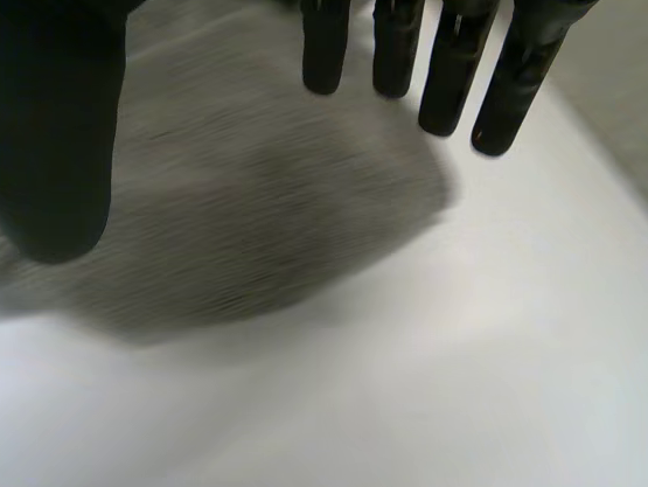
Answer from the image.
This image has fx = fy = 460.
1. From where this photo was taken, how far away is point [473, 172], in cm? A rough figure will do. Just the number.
44
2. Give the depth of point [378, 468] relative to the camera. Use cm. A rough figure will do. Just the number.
23
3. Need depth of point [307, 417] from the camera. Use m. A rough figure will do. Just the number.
0.23
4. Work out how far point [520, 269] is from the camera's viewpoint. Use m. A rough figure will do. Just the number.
0.39
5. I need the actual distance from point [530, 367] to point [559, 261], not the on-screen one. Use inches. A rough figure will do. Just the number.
6
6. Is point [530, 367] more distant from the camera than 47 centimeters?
no
